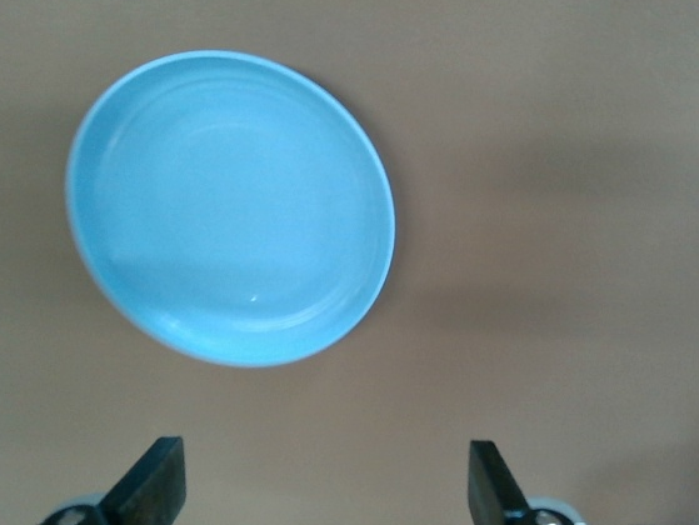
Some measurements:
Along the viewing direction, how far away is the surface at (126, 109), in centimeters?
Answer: Approx. 28.8 cm.
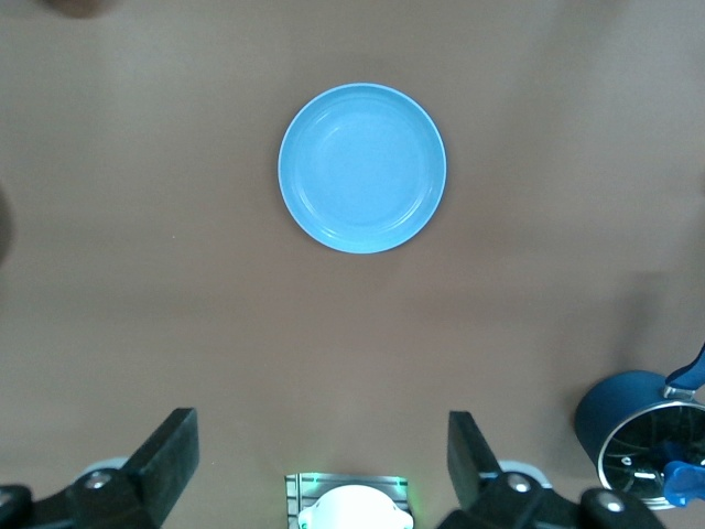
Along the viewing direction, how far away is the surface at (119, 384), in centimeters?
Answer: Approx. 63.3 cm.
